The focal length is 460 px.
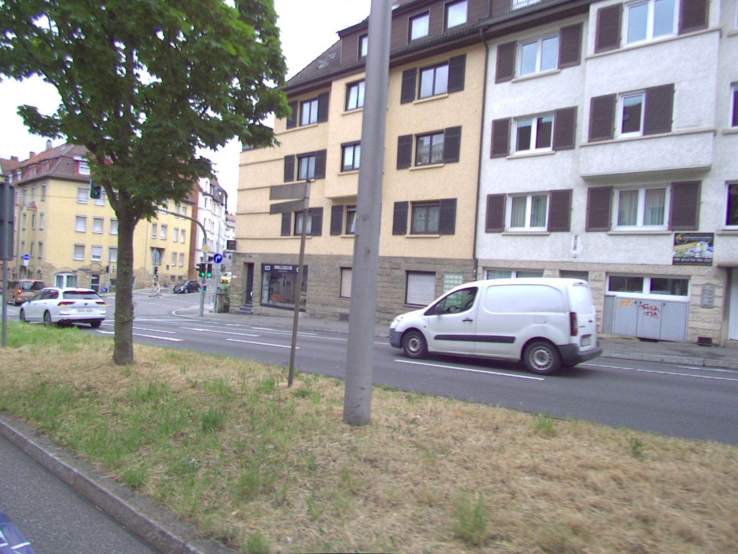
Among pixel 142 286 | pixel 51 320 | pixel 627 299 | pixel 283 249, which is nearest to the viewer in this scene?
pixel 627 299

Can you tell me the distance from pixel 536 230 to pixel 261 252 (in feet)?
52.4

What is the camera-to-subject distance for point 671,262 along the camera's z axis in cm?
1504

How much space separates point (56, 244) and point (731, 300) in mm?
58891

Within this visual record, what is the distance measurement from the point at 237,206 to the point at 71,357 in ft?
71.5

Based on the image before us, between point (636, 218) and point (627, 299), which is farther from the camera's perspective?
point (636, 218)

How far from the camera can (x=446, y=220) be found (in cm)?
1987

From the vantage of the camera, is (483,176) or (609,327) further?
(483,176)

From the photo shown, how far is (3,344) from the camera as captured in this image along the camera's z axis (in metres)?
9.24

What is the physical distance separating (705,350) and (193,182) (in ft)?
45.8

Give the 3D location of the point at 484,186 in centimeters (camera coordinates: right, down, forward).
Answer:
(466, -355, 1891)

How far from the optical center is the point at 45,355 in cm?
828

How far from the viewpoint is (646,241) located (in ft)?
50.7

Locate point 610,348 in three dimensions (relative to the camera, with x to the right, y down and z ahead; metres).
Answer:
(3.97, 1.15, 7.80)

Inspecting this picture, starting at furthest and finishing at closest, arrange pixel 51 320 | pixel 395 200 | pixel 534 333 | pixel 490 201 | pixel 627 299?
pixel 395 200 > pixel 490 201 > pixel 51 320 > pixel 534 333 > pixel 627 299

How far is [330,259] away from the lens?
2377 centimetres

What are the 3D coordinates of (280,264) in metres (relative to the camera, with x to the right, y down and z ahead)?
(-5.10, -0.69, 26.18)

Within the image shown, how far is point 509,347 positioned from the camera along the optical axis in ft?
28.9

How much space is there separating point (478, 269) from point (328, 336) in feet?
22.5

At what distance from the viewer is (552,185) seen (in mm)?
17318

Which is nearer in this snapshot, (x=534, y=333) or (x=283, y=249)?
(x=534, y=333)

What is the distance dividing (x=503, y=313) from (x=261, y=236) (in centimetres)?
2057

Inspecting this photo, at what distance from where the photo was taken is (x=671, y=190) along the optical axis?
1525 centimetres
